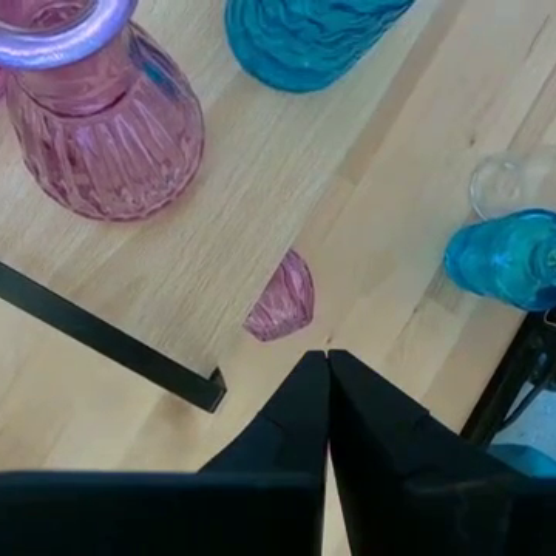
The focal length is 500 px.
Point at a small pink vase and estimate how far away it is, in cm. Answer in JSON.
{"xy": [283, 297], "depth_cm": 33.0}
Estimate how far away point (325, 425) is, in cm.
7.0
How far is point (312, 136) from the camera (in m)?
0.229
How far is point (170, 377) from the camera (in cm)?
19.3
